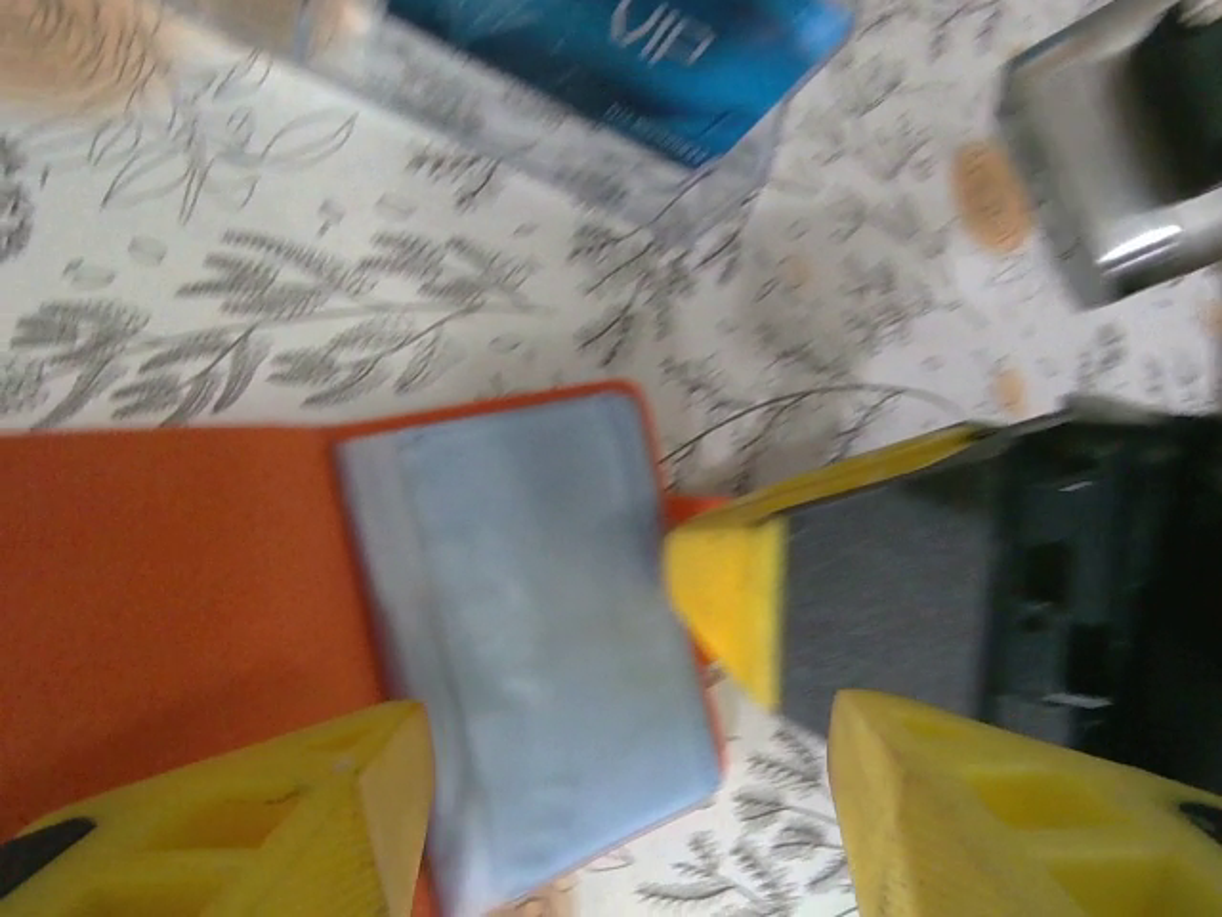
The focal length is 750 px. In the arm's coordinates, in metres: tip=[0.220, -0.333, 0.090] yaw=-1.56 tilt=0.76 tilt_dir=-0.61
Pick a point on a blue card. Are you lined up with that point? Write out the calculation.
Blue card: at (611, 58)
Where the gripper would land, going straight down: (481, 673)
Error right in the picture ≈ 0.022 m
Error up in the picture ≈ 0.131 m
Picture right, in the arm's axes = (cos(yaw), sin(yaw)) = (cos(-1.56), sin(-1.56)) = (0.011, -1.000)
Picture up, in the arm's axes = (-sin(yaw), cos(yaw)) = (1.000, 0.011)
Move = error right × picture right + error up × picture up = 0.022 × (0.011, -1.000) + 0.131 × (1.000, 0.011) = (0.131, -0.021) m
New position = tip + move = (0.220, -0.333) + (0.131, -0.021) = (0.351, -0.354) m
Length of the move = √(0.131² + (-0.021)²) = 0.133 m
Lined up (within 0.02 m)? 0.133 ≥ 0.02, so no
